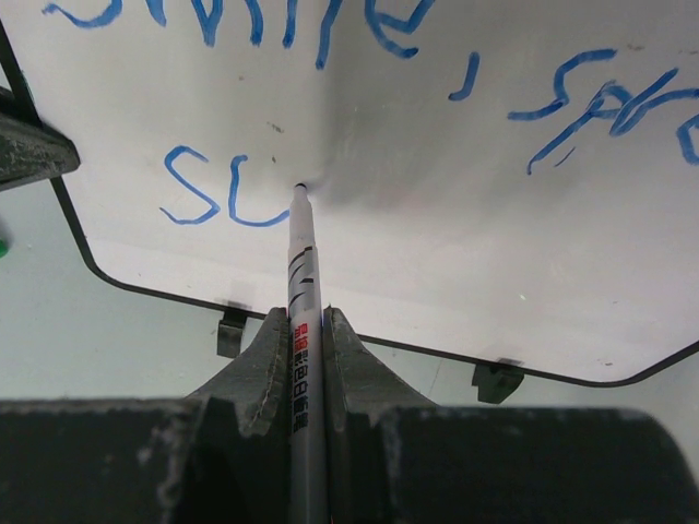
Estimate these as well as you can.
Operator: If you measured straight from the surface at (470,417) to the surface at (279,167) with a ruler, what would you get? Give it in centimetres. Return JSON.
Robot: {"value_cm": 14.6}
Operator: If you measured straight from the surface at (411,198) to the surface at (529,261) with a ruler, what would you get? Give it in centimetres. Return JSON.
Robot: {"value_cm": 5.8}
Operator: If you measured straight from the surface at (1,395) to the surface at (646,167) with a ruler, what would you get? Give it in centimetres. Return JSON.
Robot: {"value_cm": 34.1}
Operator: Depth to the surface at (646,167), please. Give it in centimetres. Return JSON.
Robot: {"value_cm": 15.2}
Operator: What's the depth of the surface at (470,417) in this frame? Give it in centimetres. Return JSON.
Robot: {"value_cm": 3.5}
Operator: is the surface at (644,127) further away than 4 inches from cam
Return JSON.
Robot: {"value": true}
